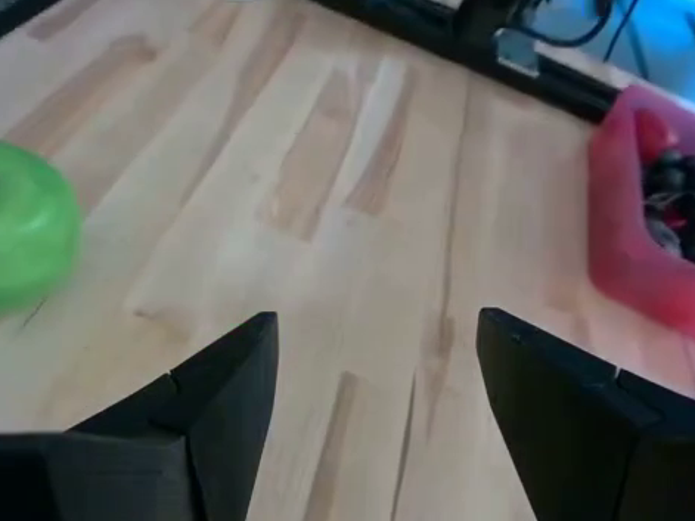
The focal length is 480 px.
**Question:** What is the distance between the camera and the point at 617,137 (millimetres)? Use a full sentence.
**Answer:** The distance from the camera to the point at 617,137 comes out to 459 millimeters.

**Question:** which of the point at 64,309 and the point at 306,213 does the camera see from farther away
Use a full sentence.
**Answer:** Depth comparison of the point at 64,309 and the point at 306,213: the farther is the point at 306,213.

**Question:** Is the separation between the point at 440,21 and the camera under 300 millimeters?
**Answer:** No.

